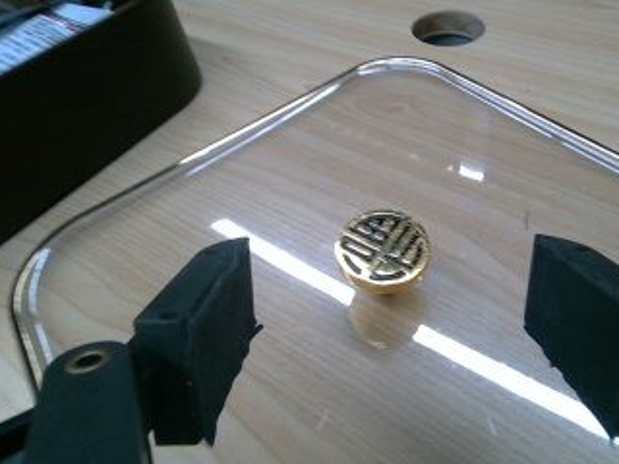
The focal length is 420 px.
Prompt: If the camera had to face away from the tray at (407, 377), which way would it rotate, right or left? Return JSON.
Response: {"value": "left"}

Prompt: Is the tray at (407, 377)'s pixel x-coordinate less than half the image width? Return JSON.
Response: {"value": "no"}

